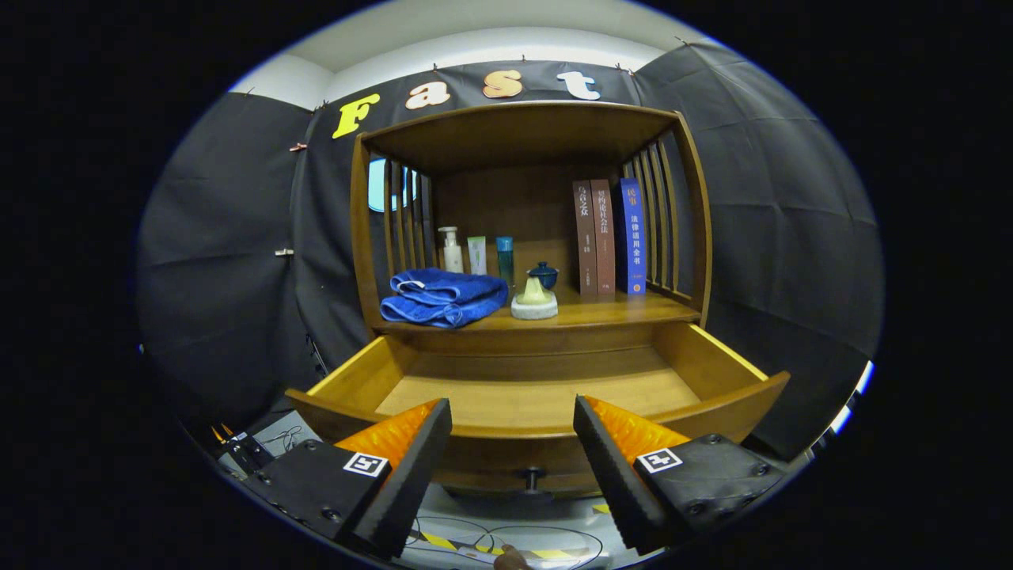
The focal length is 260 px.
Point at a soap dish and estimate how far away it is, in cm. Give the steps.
Location: (525, 311)
Edge pixels: (511, 309), (556, 303)
Size in the image = √((556 − 511)² + (309 − 303)²) = 45 px
Actual size ≈ 6.8 cm
Distance = focal length × actual size ÷ size in the image = 260 × 6.8 ÷ 45 = 39.3 cm
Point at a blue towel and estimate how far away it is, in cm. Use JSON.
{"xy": [445, 299], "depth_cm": 38.6}
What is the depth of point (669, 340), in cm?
37.9
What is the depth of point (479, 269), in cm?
59.9
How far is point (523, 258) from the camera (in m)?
0.679
